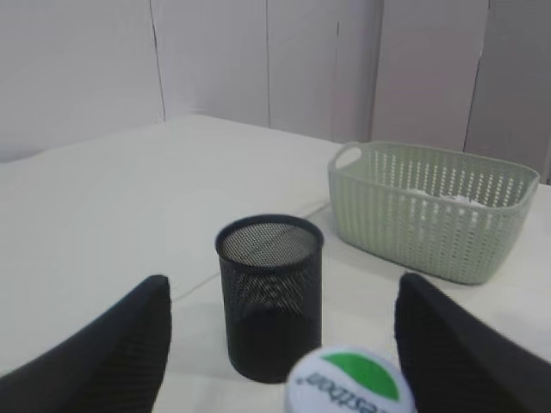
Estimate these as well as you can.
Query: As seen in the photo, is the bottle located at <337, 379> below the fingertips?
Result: yes
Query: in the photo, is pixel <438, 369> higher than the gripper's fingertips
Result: no
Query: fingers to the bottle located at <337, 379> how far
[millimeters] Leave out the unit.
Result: 26
